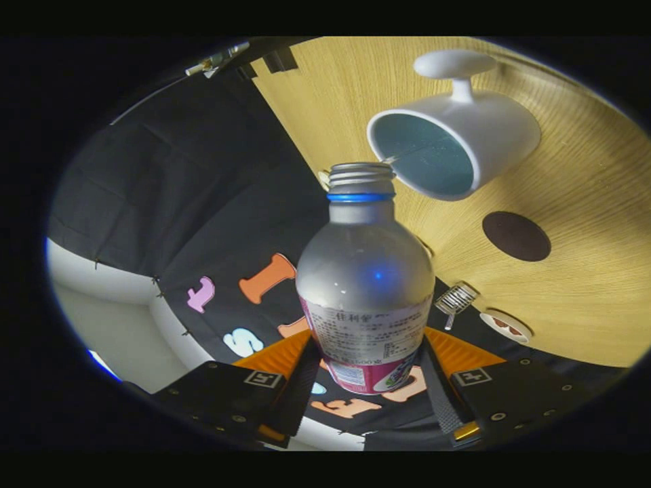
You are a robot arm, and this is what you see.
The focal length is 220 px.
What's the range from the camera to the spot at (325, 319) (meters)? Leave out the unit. 0.084
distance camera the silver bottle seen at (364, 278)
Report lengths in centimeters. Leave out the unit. 7.4
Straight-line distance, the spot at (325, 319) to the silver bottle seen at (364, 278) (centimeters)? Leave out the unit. 2.7
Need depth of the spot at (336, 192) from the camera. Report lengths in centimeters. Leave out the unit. 8.4
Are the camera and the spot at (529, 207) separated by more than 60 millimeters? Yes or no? yes
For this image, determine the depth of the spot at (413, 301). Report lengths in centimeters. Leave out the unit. 7.6
